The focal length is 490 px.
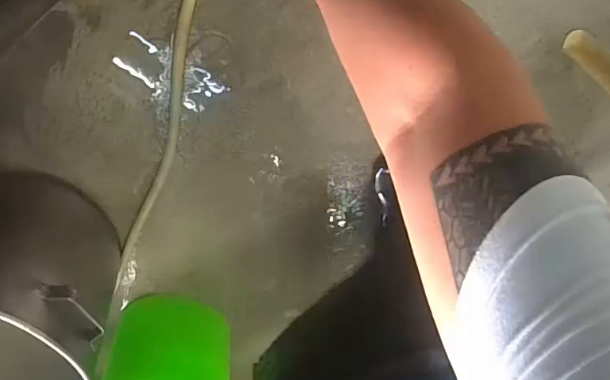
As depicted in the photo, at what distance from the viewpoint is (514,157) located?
0.20 metres

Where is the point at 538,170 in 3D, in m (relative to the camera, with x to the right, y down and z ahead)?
(0.104, -0.011, 0.198)

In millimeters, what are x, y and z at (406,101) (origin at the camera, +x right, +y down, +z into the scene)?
(57, -49, 264)

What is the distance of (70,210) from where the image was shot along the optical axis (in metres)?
0.77

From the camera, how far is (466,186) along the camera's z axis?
8.18 inches

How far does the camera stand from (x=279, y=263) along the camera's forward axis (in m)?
0.94

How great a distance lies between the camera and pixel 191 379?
90.4cm

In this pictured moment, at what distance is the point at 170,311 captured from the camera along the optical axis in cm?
98.2

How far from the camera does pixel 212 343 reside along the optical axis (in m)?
0.97

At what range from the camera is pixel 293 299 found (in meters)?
1.00

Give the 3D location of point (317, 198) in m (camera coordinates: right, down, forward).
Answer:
(0.022, 0.014, 0.833)

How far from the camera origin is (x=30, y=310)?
22.82 inches
